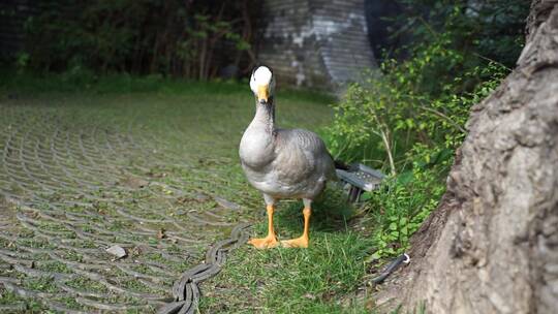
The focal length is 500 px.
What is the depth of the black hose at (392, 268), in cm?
294.3
